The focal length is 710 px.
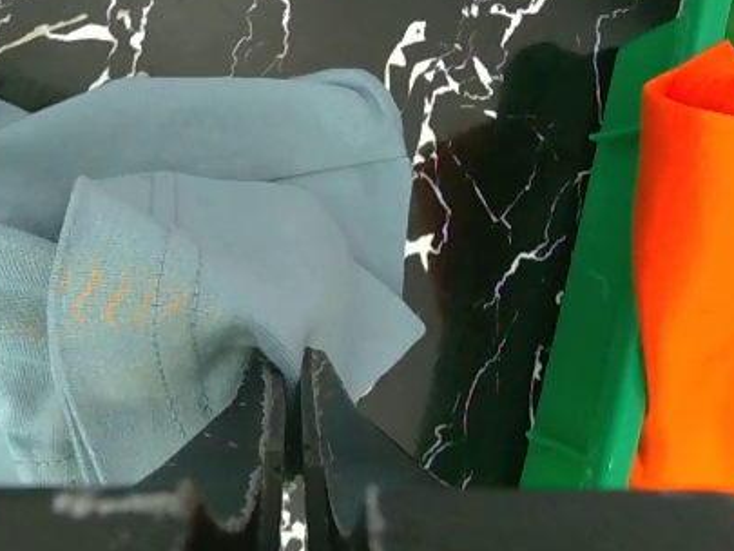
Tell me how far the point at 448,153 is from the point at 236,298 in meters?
0.173

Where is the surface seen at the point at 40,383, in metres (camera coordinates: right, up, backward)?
(-0.078, -0.026, -0.162)

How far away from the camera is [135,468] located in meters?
0.135

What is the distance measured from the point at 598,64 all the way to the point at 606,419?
0.155m

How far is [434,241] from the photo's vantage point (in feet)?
0.941

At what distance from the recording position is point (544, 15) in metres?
0.302

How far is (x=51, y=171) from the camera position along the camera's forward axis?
19.3 centimetres

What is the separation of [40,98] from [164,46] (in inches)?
1.81

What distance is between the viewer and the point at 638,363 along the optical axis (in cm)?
24.8

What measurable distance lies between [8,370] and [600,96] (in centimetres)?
26.1

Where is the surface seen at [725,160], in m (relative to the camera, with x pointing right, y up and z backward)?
(0.104, 0.034, -0.216)

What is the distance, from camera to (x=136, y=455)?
0.134 metres

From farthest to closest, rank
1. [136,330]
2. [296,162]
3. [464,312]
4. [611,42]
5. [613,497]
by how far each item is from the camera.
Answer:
[611,42], [464,312], [296,162], [136,330], [613,497]

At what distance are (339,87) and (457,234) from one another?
0.084m

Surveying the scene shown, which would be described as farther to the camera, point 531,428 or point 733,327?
point 531,428

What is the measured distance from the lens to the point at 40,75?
0.227 meters

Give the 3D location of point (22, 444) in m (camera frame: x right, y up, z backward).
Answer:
(-0.084, -0.041, -0.166)

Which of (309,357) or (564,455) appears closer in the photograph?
(309,357)

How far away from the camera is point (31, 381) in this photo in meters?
0.162

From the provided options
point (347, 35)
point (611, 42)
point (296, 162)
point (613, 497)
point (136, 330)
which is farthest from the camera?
point (611, 42)

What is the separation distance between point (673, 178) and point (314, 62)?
0.426ft

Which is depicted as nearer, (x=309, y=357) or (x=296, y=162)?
(x=309, y=357)

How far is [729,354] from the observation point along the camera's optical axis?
0.808 feet
